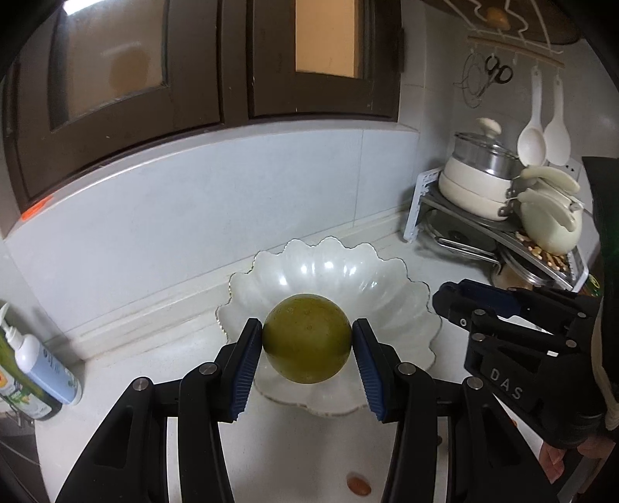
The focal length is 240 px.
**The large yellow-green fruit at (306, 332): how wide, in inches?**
1.7in

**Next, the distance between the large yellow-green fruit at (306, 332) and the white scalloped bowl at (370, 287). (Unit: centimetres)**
28.7cm

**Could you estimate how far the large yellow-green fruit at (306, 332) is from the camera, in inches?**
3.9in

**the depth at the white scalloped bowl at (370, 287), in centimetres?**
36.8cm

